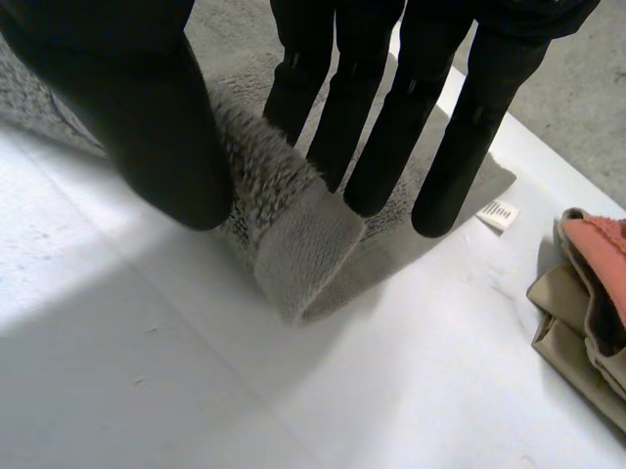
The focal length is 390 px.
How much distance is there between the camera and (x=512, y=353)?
19.9 centimetres

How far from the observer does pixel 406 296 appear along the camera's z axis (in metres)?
0.19

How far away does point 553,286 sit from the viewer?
241 millimetres

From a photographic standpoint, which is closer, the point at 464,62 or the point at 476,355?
the point at 476,355

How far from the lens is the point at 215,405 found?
4.60 inches

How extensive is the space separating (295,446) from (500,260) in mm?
191

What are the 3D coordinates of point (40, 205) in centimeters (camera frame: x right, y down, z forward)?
(-9.1, -0.9, 12.9)

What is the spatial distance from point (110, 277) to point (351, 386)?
9.3cm

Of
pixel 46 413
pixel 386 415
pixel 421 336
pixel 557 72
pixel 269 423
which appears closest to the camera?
pixel 46 413

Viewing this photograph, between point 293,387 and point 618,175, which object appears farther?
point 618,175

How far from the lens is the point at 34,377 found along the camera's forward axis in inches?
3.93

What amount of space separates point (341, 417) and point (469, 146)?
0.329 feet

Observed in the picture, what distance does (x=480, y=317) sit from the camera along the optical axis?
8.08 inches

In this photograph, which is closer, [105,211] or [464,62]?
[105,211]

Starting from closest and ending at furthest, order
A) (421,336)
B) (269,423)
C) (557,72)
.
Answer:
(269,423) < (421,336) < (557,72)

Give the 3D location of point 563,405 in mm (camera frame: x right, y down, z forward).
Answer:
(128, 88, 192)

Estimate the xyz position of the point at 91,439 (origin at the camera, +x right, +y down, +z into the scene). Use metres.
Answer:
(-0.056, 0.053, 0.097)

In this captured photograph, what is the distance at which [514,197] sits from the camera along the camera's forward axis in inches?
13.04

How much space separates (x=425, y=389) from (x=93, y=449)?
12.1 cm

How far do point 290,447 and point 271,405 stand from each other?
0.045ft

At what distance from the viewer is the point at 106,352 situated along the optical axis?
0.11 metres

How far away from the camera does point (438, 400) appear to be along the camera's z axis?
159mm

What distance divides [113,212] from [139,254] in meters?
0.02
